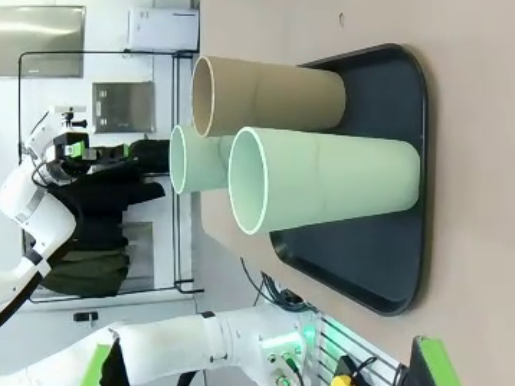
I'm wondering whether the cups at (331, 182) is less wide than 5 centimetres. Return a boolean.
False
